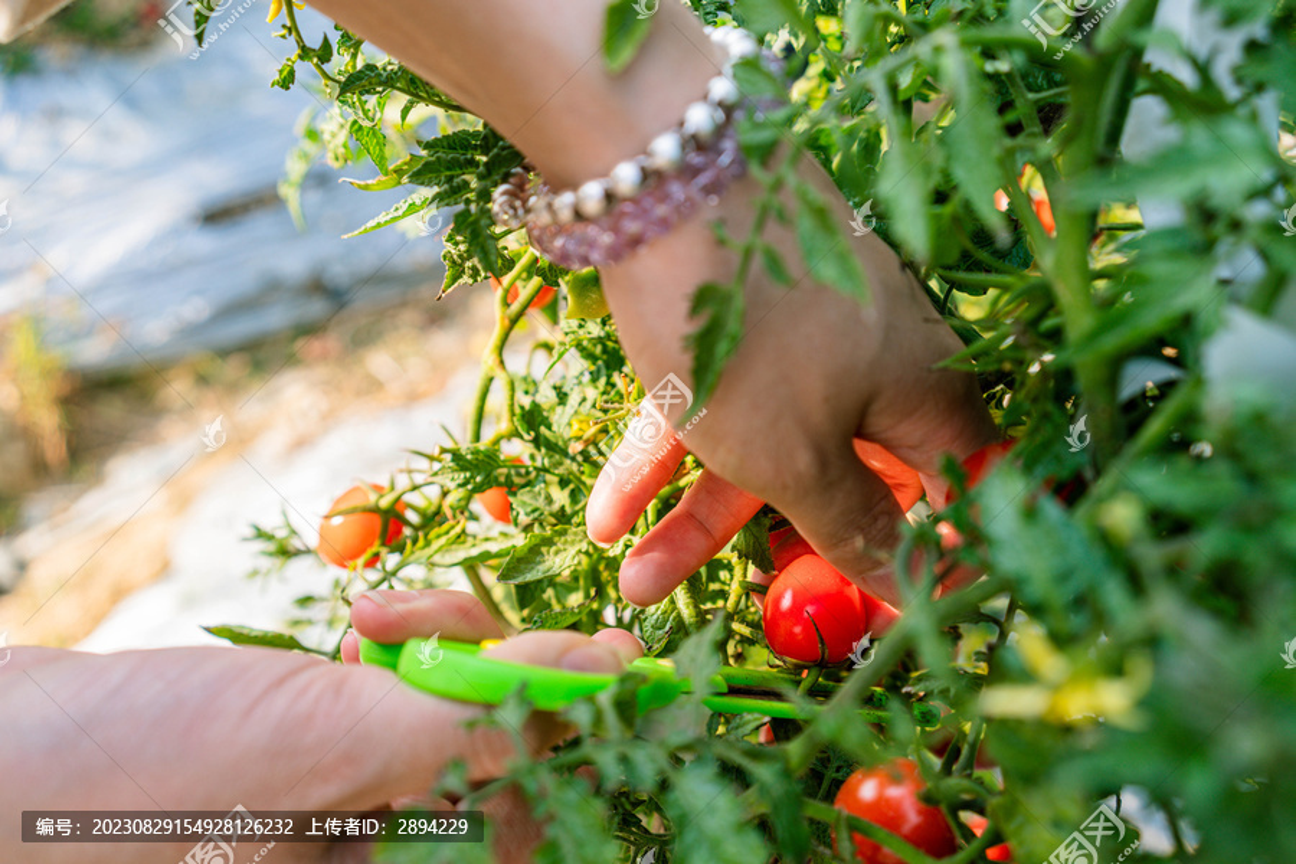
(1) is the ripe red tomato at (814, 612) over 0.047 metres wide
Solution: no
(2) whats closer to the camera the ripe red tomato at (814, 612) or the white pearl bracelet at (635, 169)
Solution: The white pearl bracelet.
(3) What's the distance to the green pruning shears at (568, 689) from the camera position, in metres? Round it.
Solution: 0.25 metres or so.
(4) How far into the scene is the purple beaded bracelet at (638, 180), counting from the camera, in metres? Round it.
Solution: Close to 0.26 metres.
